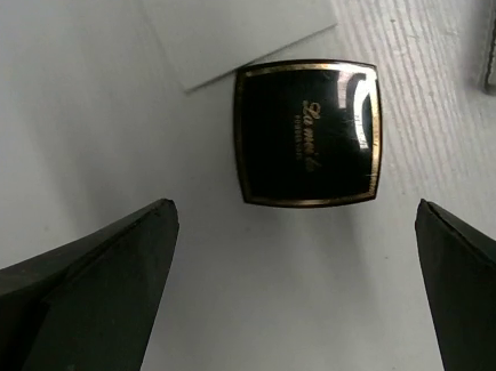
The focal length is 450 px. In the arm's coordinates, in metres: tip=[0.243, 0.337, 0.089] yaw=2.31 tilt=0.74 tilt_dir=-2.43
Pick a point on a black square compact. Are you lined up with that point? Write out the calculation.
Black square compact: at (309, 135)
Where the gripper would land if lowered straight down: (297, 179)
Error right in the picture: about 0.005 m
Error up in the picture: about 0.020 m
Picture right, in the arm's axes = (cos(yaw), sin(yaw)) = (cos(2.31), sin(2.31)) = (-0.674, 0.739)
Picture up, in the arm's axes = (-sin(yaw), cos(yaw)) = (-0.739, -0.674)
Move = error right * picture right + error up * picture up = 0.005 * (-0.674, 0.739) + 0.020 * (-0.739, -0.674) = (-0.018, -0.010) m
Goal = tip + move = (0.243, 0.337) + (-0.018, -0.010) = (0.225, 0.327) m
Distance to move = sqrt((-0.018)^2 + (-0.010)^2) = 0.021 m
Lined up (within 0.02 m)? 0.021 >= 0.02, so no
